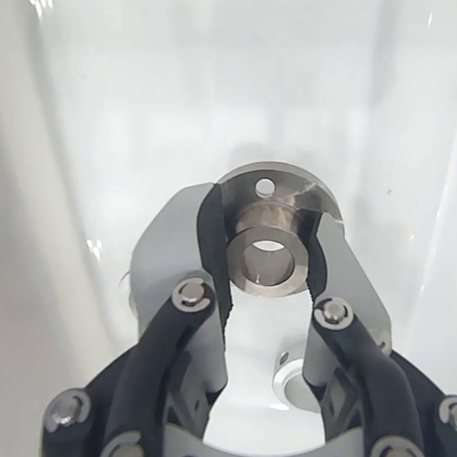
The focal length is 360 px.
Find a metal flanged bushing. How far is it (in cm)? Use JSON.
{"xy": [269, 200], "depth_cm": 12.6}
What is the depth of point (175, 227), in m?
0.11
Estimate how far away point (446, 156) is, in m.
0.15
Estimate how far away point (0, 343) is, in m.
0.18
